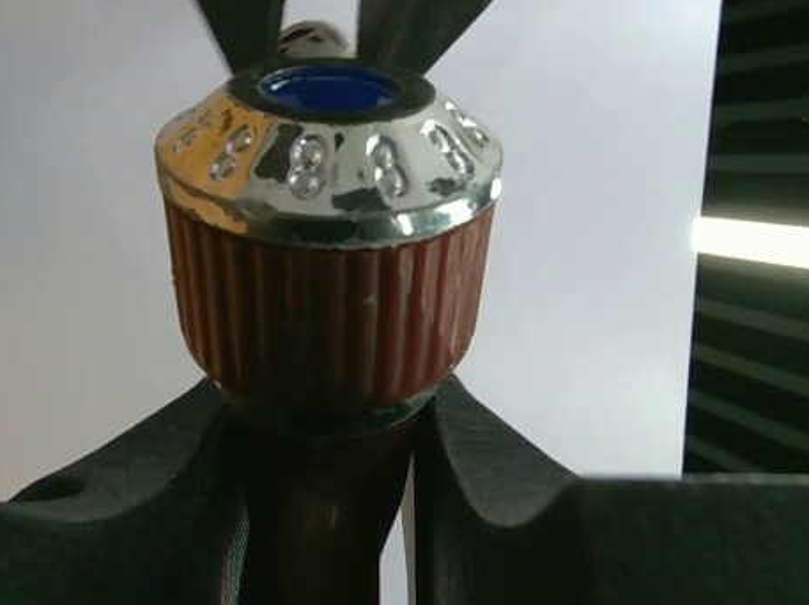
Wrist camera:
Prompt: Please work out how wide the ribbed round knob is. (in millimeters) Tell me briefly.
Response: That'd be about 34 mm.

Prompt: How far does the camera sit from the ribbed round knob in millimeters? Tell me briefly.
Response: Close to 74 mm.

